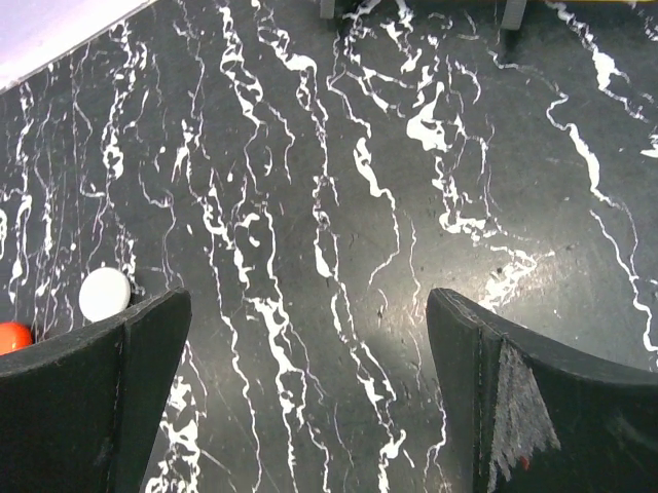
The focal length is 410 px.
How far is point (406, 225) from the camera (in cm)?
30.0
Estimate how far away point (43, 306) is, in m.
0.405
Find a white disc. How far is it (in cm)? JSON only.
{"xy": [104, 298], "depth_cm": 36.0}
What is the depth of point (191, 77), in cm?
40.9
